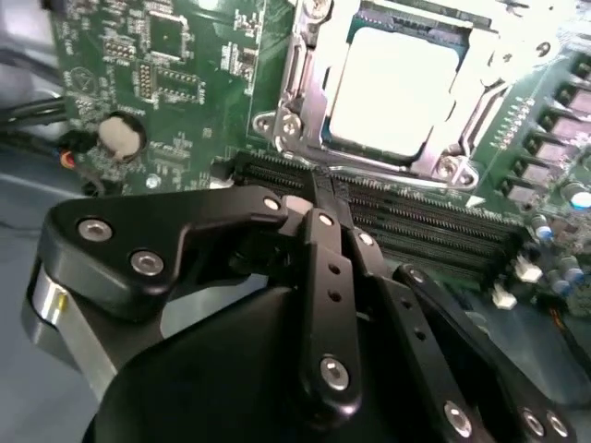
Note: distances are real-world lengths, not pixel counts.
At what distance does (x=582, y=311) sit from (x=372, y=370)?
18.6 centimetres

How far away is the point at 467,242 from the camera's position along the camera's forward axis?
0.592ft

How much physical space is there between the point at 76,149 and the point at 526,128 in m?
0.199

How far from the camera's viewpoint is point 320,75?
14.0cm

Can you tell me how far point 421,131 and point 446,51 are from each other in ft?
0.100

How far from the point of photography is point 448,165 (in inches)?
6.05

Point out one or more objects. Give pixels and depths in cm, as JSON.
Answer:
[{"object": "flat square silvery-white cpu", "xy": [392, 88], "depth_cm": 13.8}, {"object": "metal-framed socket", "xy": [286, 121], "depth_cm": 15.4}]

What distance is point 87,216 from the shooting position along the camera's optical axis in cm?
7.5

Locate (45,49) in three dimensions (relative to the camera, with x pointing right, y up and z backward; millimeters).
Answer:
(-120, 83, -175)

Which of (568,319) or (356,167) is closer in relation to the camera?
(356,167)

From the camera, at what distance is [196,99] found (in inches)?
6.35

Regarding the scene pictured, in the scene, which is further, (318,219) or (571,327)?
(571,327)

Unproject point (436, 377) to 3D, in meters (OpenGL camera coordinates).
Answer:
(0.028, -0.031, -0.071)

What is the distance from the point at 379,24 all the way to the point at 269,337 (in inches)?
4.43

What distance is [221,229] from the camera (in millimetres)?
95

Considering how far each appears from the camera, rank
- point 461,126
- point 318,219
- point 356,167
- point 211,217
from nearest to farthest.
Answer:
1. point 211,217
2. point 318,219
3. point 461,126
4. point 356,167

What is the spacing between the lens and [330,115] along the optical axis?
0.488 ft

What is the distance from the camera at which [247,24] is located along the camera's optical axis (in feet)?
0.459
